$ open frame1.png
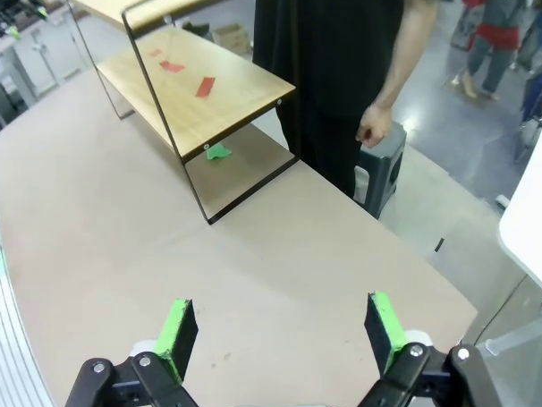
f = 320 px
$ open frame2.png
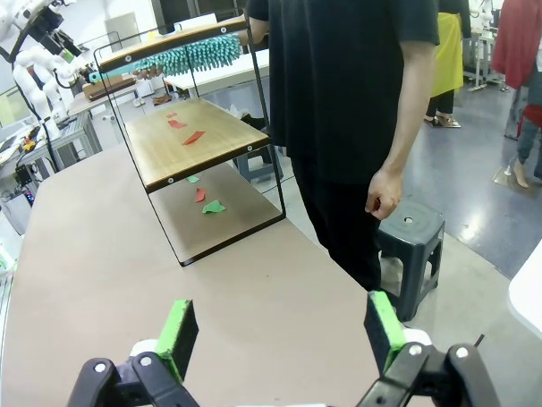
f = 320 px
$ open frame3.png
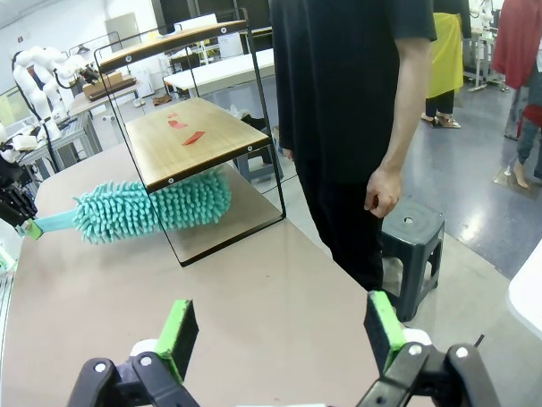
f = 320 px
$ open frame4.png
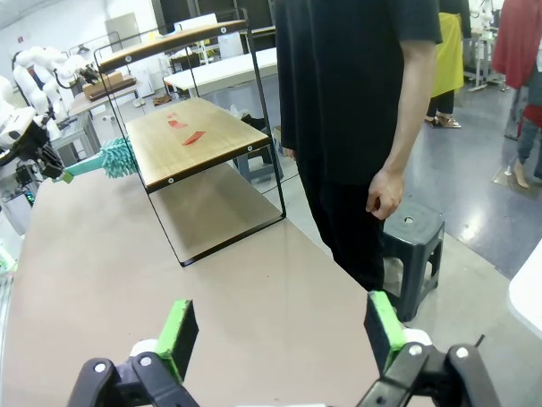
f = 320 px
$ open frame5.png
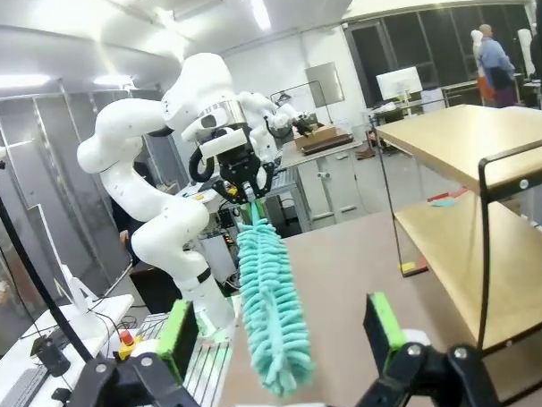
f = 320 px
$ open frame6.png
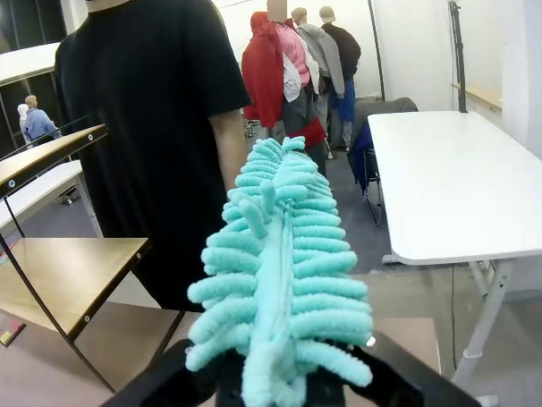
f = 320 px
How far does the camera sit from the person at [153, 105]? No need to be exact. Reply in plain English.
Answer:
Roughly 575 mm from the viewpoint.
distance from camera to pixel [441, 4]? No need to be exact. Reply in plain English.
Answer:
Roughly 2622 mm from the viewpoint.
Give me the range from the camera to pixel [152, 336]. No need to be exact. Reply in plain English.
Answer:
The depth is 491 mm.
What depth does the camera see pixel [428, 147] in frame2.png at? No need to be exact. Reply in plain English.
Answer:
Around 2362 mm.
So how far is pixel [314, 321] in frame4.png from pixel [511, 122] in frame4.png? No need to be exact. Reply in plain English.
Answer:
About 2791 mm apart.
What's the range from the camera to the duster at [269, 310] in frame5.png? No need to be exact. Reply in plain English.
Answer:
It's about 347 mm away.
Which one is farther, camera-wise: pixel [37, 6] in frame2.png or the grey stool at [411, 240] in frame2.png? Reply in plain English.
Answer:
The farther one is the grey stool at [411, 240] in frame2.png.
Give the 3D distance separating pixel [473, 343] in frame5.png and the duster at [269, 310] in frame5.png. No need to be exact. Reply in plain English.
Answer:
Around 368 mm.
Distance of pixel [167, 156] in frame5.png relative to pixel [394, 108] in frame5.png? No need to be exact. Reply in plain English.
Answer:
Just about 4088 mm.
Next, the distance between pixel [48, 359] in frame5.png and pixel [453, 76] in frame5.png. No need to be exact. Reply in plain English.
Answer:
Straight line: 8131 mm.
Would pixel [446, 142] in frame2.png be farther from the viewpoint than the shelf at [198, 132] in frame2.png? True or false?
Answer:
true
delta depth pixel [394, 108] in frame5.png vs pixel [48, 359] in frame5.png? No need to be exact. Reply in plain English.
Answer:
Looks like 4171 mm.
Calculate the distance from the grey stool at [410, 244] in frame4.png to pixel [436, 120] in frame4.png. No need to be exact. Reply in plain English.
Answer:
2129 mm
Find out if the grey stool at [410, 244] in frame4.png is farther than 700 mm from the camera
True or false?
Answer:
true
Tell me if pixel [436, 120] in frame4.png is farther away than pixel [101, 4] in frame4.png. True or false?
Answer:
false
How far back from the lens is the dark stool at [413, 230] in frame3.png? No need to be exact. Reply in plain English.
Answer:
The depth is 1105 mm.
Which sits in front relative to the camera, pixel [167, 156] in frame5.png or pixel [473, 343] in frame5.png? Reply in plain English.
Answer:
That's pixel [473, 343] in frame5.png.
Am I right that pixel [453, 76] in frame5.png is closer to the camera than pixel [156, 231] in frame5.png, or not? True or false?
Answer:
false
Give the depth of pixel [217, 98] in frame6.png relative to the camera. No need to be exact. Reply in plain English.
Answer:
Maybe 601 mm.
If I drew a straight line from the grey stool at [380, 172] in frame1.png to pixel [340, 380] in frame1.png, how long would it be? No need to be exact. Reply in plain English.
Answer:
That's roughly 963 mm.
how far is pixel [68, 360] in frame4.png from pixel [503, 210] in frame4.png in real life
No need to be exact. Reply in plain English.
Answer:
About 2091 mm, straight-line.
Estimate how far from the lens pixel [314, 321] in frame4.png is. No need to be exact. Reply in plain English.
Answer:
398 mm, roughly.
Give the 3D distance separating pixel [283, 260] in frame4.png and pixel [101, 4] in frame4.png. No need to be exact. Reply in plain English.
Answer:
The distance is about 6506 mm.
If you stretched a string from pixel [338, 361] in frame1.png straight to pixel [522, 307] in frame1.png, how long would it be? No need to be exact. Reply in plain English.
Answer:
Around 1314 mm, point to point.
